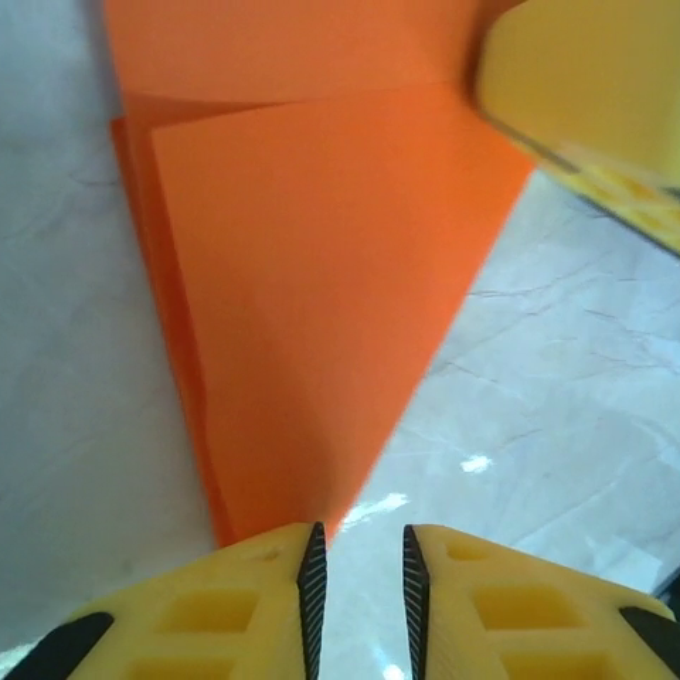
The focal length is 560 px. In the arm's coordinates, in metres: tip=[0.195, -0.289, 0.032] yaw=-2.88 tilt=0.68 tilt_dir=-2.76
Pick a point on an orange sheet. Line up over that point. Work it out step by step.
Orange sheet: at (346, 227)
Where the gripper would land: (313, 508)
Error right in the image: about 0.009 m
Error up in the image: about 0.052 m
Image right, in the arm's axes = (cos(yaw), sin(yaw)) = (cos(-2.88), sin(-2.88)) = (-0.966, -0.259)
Image up, in the arm's axes = (-sin(yaw), cos(yaw)) = (0.259, -0.966)
Move = error right * image right + error up * image up = 0.009 * (-0.966, -0.259) + 0.052 * (0.259, -0.966) = (0.005, -0.053) m
Goal = tip + move = (0.195, -0.289) + (0.005, -0.053) = (0.200, -0.342) m
Length of the move = sqrt(0.005^2 + (-0.053)^2) = 0.053 m
Lined up to begin with (within 0.02 m)? 0.053 >= 0.02, so no
